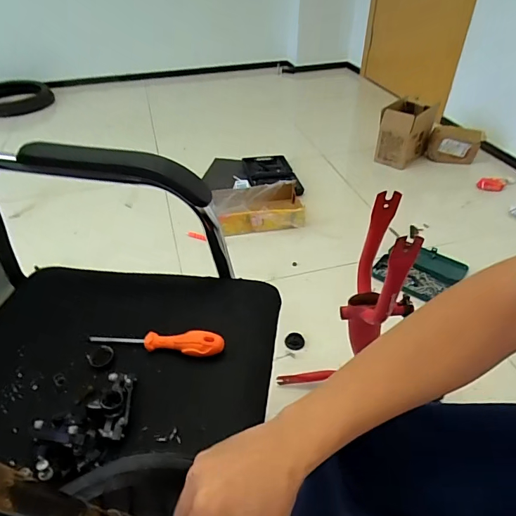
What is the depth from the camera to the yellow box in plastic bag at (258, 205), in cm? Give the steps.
Opposite edges: (215, 214), (302, 202)
Actual size across the view ≈ 34.5 cm
Apparent size = √((302 - 215)² + (214 - 202)²) = 88 px
Focal length ≈ 400 px
Distance from the camera = focal length × actual size / apparent size = 400 × 34.5 / 88 = 156.8 cm
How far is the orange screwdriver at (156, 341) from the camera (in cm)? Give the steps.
Opposite edges: (89, 341), (224, 341)
Actual size across the view ≈ 18.2 cm
Apparent size = 224 - 89 = 135 px
Distance from the camera = focal length × actual size / apparent size = 400 × 18.2 / 135 = 53.9 cm
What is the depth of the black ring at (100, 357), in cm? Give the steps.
Opposite edges: (85, 357), (114, 357)
Actual size across the view ≈ 3.8 cm
Apparent size = 114 - 85 = 29 px
Distance from the camera = focal length × actual size / apparent size = 400 × 3.8 / 29 = 52.4 cm
